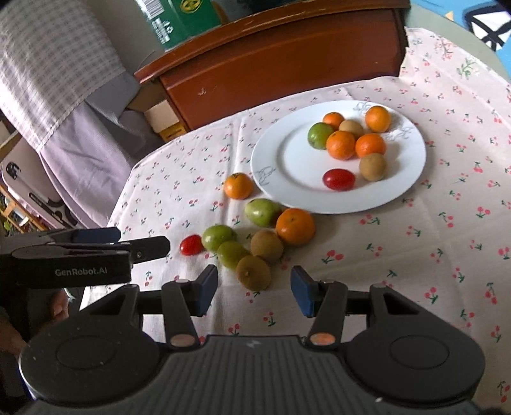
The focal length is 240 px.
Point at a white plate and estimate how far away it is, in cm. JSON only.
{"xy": [288, 169], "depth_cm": 26.3}
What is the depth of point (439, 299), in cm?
12.2
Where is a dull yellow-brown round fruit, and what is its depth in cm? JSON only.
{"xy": [373, 164], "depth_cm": 19.4}
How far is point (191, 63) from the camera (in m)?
0.334
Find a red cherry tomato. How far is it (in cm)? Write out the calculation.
Pixel: (336, 179)
Endpoints: (339, 168), (339, 191)
Size in pixels = 191 − 168 = 23 px
Actual size ≈ 2.1 cm
Depth = focal length × actual size / size in pixels = 240 × 2.1 / 23 = 21.9 cm
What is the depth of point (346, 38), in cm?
28.5
